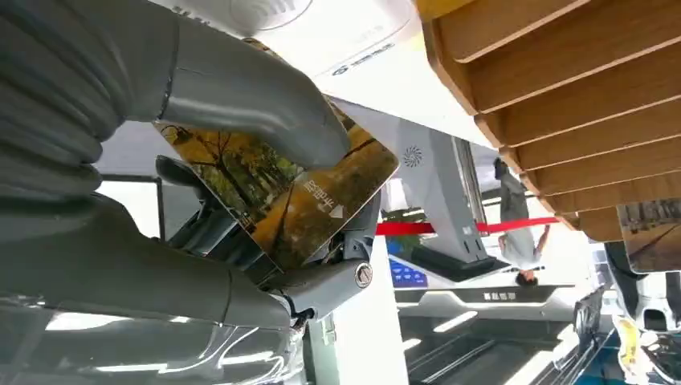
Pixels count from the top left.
**Estimate how far from the lens the spot at pixel (446,217) is. Use feet. Number only.**
4.6

**Roughly how far is the spot at pixel (444,198) from the spot at pixel (432,211) in the actual scene (feet)? Number only.**
0.3

**How far does the camera sit from the spot at pixel (432,211) (feet)? Number only.**
4.8

**Please compute the straight-line distance between the spot at pixel (657,307) and the spot at pixel (446,217). Use feet. Number only.**
3.5

**What depth does the camera see the spot at pixel (444,198) at (feet)? Number only.**
4.6

**Looking at this photo, what's the depth of the spot at pixel (450,229) (feet)? Number only.**
4.6

